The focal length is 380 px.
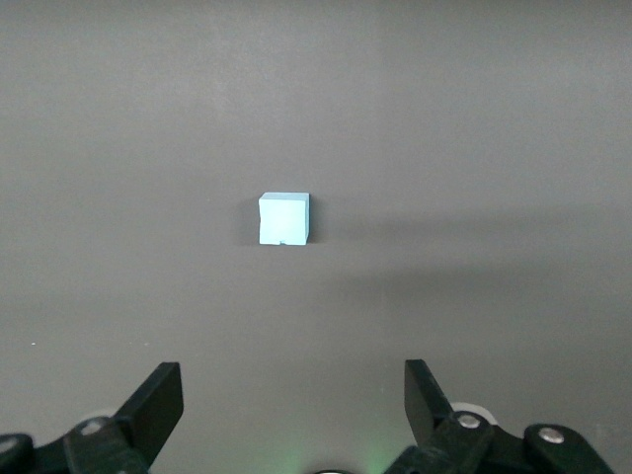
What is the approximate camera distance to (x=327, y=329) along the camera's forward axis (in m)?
0.598

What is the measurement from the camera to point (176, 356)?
61.8 centimetres

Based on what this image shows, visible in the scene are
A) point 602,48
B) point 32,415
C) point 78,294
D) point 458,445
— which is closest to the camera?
point 458,445

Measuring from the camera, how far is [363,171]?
0.535 metres

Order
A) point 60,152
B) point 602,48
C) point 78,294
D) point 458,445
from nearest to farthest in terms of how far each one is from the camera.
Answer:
1. point 458,445
2. point 602,48
3. point 60,152
4. point 78,294

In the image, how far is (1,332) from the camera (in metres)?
0.614

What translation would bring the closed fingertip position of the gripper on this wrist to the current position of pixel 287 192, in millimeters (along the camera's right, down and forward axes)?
(-34, -132, 381)

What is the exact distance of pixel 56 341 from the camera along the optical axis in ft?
2.021

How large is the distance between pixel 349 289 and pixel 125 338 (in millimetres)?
367

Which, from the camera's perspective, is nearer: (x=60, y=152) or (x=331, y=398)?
(x=60, y=152)

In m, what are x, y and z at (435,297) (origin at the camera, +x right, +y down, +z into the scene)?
(0.177, 0.086, 0.580)

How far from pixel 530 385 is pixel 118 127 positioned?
2.422 feet

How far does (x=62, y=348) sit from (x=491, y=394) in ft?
2.308

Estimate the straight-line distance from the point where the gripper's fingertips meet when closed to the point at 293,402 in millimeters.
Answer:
514

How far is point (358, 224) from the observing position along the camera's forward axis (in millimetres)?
554

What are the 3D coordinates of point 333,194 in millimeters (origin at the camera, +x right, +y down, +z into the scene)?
(20, -67, 544)

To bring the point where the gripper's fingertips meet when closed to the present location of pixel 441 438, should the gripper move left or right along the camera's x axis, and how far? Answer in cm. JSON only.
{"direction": "right", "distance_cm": 4.3}

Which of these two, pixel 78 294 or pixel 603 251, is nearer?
pixel 603 251

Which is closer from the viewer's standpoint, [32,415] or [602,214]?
[602,214]

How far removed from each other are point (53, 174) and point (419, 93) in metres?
0.526

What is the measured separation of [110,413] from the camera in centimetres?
65.0

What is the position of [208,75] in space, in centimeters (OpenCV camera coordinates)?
(-14.7, -22.1, 50.7)

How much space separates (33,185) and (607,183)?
819mm

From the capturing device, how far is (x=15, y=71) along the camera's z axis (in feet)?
1.681

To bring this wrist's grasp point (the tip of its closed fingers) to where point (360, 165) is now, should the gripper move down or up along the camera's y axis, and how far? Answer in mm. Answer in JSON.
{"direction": "up", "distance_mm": 168}

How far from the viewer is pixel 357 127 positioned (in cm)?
52.0

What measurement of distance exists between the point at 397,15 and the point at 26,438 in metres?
0.540
